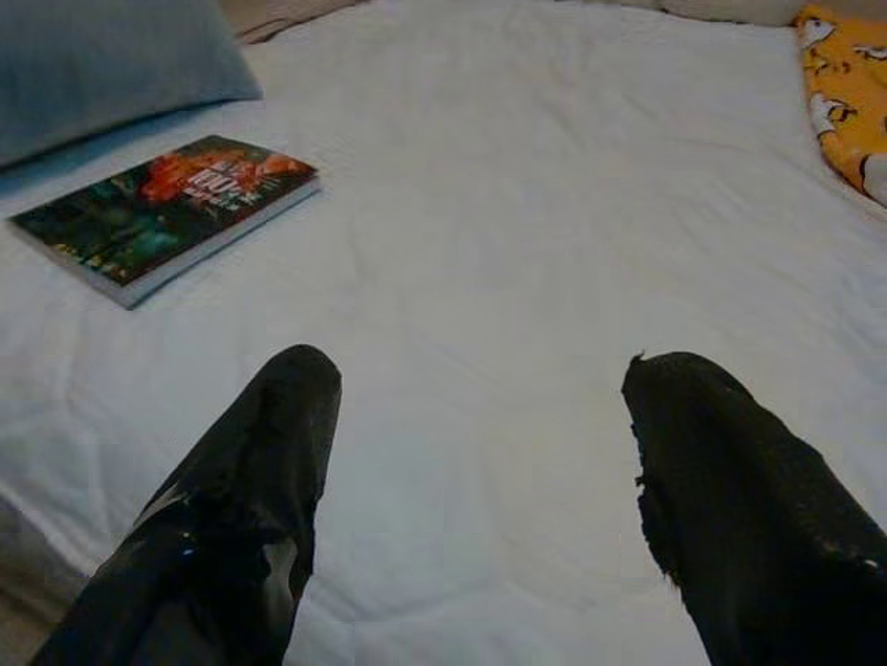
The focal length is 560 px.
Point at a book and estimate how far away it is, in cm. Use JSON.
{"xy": [162, 211], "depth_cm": 43.5}
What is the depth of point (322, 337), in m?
0.367
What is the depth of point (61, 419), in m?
0.332
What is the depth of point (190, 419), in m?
0.326
